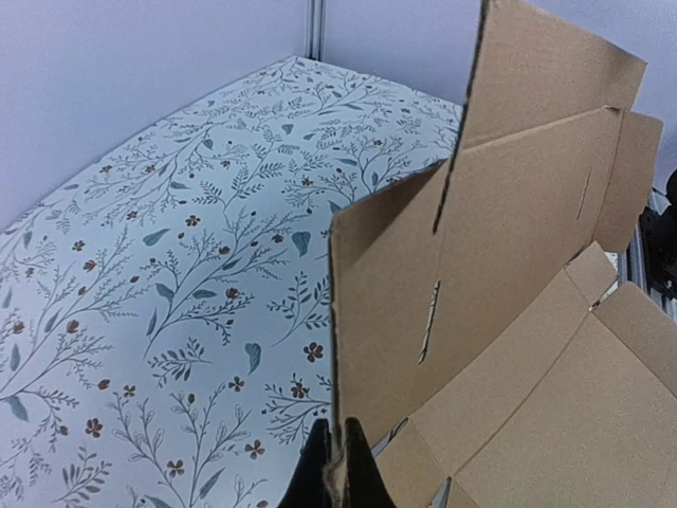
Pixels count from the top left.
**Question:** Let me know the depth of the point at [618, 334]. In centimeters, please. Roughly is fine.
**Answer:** 28 centimeters

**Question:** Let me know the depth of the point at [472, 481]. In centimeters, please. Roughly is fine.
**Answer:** 21 centimeters

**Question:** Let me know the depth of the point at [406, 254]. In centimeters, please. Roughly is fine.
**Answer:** 12 centimeters

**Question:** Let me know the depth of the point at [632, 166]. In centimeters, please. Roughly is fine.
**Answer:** 27 centimeters

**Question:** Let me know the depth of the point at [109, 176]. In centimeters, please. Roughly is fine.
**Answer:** 42 centimeters

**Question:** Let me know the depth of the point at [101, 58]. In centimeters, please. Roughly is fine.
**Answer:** 37 centimeters

